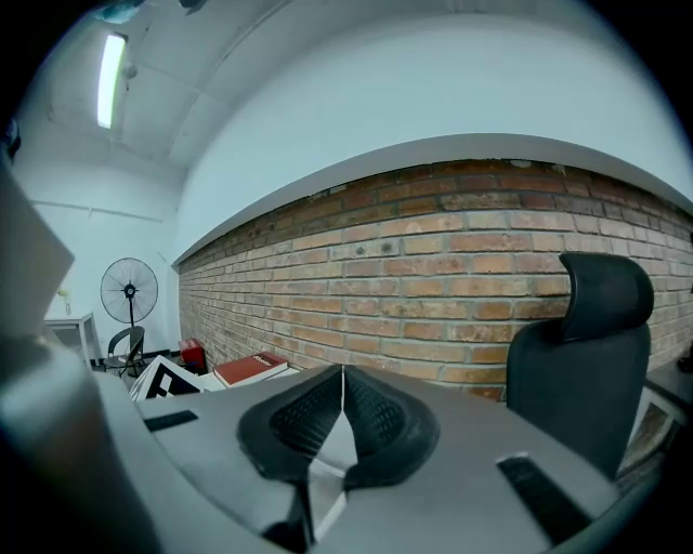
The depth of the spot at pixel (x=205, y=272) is 43.4 inches.
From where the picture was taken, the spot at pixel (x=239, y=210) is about 23.3 inches away.
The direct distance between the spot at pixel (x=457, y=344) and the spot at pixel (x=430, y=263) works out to 8.8 inches.
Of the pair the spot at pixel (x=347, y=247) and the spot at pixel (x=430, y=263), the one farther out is the spot at pixel (x=347, y=247).
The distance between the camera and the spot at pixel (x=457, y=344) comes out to 14.1 inches.
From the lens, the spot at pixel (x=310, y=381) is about 3.3 inches away.
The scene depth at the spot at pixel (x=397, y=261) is 17.3 inches.
